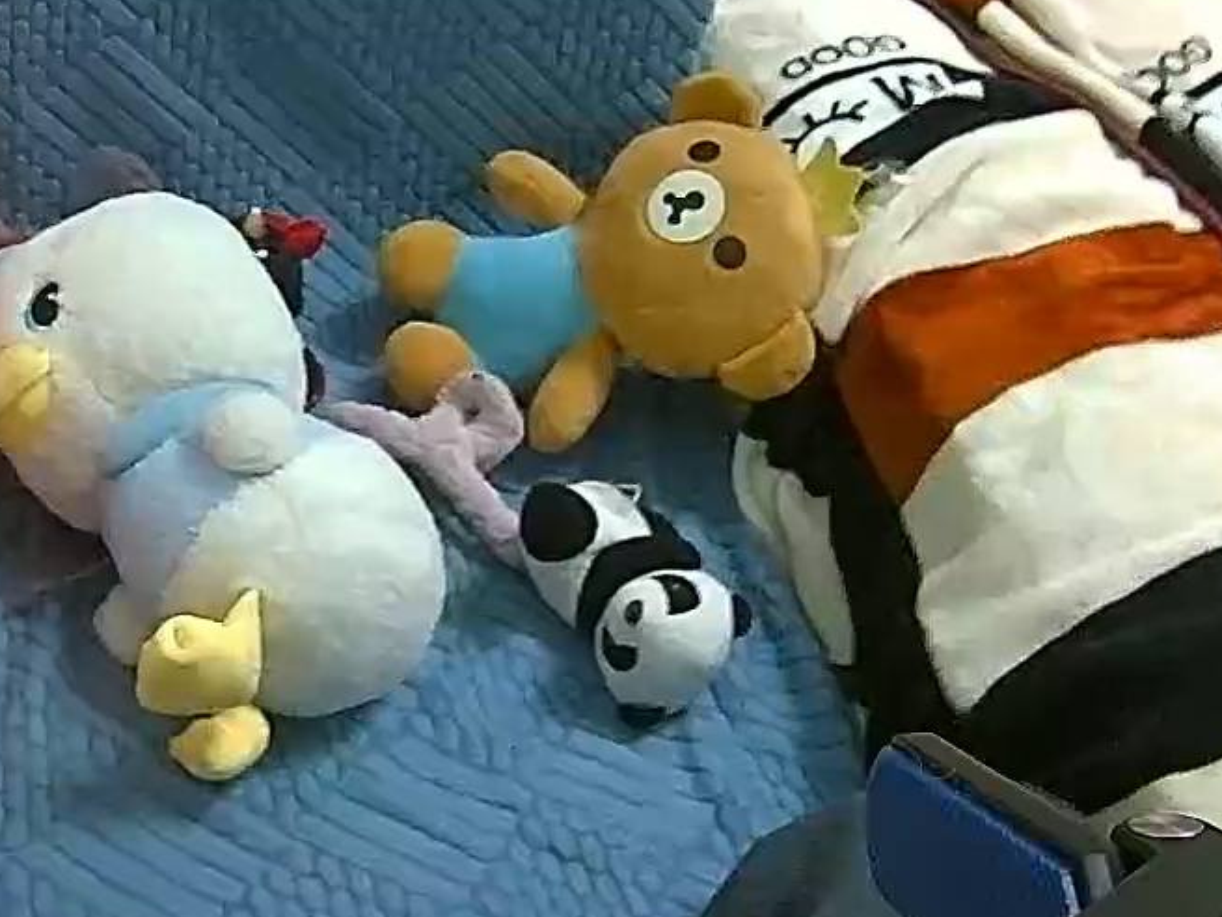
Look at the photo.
> Seen from the camera, does reaching the white duck plush located at (138, 345) from its left put the hand between the small panda plush located at (615, 563) and the white duck plush located at (138, 345)?
A: no
B: yes
A
> With x increasing rightward in the image, would sorting the list [the small panda plush located at (615, 563), the white duck plush located at (138, 345)] by descending x leave it unchanged?
A: no
B: yes
B
> In a coordinate system for this image where y increases upward, would the white duck plush located at (138, 345) get a higher y value than the small panda plush located at (615, 563)?
A: yes
B: no
A
